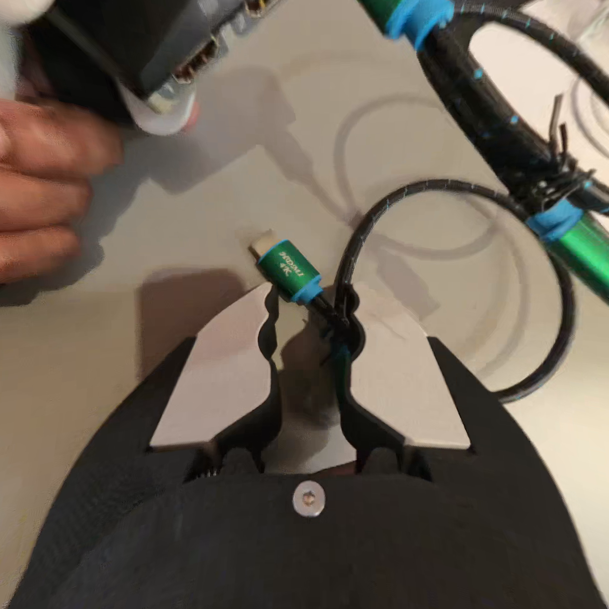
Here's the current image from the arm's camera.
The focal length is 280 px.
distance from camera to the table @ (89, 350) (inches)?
I'd estimate 5.2 inches.
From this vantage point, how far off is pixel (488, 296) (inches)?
The camera is 6.5 inches from pixel (488, 296).
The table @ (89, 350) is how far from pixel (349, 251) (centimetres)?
roughly 13.3 centimetres
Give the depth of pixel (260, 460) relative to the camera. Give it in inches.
Maybe 5.1 inches.
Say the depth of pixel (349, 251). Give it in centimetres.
Approximately 15.1 centimetres.
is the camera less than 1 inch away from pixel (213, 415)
No.
